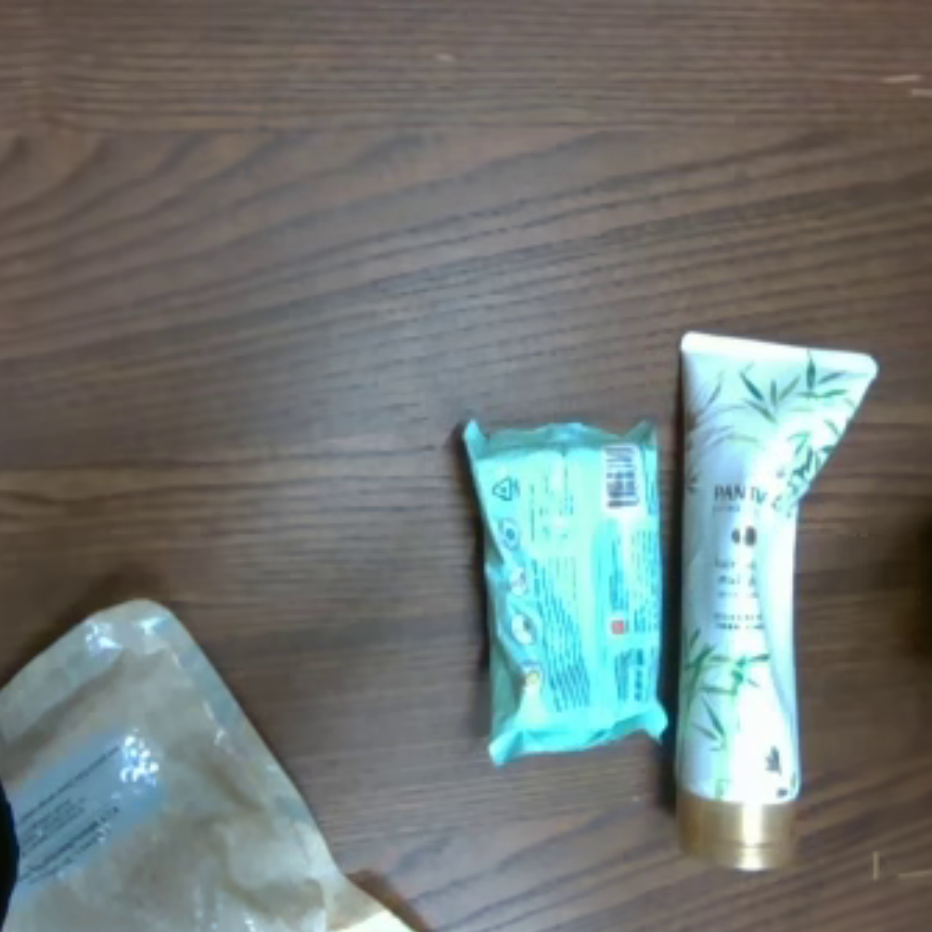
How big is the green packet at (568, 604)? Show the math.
Actual span ~ 12.5 cm
Opposite edges: (560, 428), (576, 750)
Apparent span = sqrt((576 - 560)**2 + (750 - 428)**2) = 322 px
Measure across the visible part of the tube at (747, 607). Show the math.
Actual span ~ 20.7 cm
Opposite edges: (716, 860), (780, 346)
Apparent span = sqrt((780 - 716)**2 + (860 - 346)**2) = 518 px
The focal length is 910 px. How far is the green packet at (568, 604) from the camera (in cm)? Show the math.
Distance from the camera = focal length * actual span / apparent span = 910 * 12.5 / 322 = 35.3 cm
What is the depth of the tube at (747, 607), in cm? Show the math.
Distance from the camera = focal length * actual span / apparent span = 910 * 20.7 / 518 = 36.4 cm
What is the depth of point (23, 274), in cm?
32.9
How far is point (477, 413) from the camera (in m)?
0.365
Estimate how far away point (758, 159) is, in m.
0.387
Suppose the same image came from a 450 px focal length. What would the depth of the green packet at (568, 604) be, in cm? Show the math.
Distance from the camera = focal length * actual span / apparent span = 450 * 12.5 / 322 = 17.5 cm
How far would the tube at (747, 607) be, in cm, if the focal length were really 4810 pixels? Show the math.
Distance from the camera = focal length * actual span / apparent span = 4810 * 20.7 / 518 = 192.2 cm
